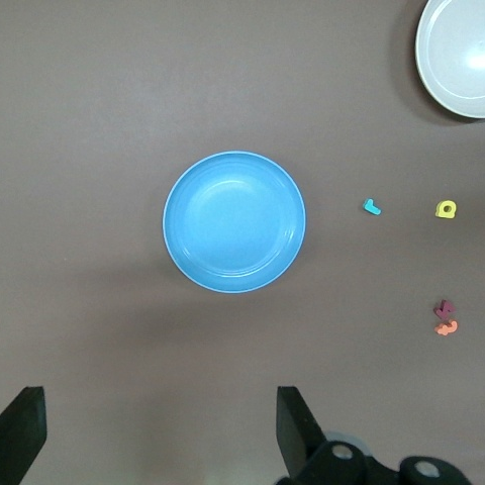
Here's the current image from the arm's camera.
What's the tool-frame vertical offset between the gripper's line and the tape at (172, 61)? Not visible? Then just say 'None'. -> None
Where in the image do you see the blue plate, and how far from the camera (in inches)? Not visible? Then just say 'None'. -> (233, 222), 21.9 inches
